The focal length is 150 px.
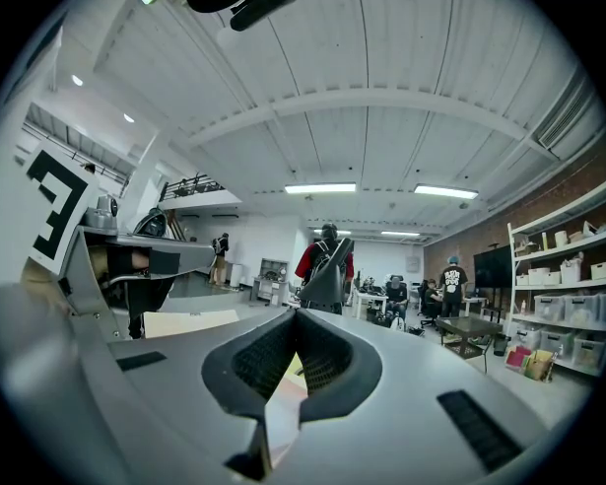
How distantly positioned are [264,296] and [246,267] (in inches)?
42.87

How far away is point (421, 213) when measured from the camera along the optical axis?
11.255ft

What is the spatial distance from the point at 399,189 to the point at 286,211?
3.226 meters

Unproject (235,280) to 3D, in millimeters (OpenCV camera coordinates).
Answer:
(-2091, 1184, 4266)

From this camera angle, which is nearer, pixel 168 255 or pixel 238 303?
pixel 168 255

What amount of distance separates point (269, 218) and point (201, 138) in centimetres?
334.3

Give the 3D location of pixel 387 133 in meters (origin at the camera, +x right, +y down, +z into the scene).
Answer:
(1.119, -1.409, 1.522)

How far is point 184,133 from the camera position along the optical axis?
167.3 centimetres

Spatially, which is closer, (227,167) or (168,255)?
(168,255)

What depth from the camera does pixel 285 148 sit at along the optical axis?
6.826 ft

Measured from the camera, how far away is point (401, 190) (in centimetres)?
266.9

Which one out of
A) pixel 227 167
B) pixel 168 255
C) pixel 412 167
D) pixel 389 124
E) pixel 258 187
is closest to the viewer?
pixel 168 255

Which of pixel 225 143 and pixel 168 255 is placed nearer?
pixel 168 255

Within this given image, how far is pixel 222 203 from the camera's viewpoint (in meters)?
4.016

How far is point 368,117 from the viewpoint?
1.376 meters

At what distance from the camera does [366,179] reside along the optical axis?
259.0cm

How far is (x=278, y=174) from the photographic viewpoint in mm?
2807

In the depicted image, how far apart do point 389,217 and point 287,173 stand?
3.260m

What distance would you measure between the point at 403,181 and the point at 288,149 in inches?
85.99

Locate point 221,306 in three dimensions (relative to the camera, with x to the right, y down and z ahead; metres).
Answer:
(-1.859, 1.471, 2.993)

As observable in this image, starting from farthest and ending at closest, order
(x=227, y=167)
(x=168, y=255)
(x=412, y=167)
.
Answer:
(x=227, y=167) > (x=412, y=167) > (x=168, y=255)

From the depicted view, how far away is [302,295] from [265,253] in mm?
4341

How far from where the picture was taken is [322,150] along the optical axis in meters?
2.041
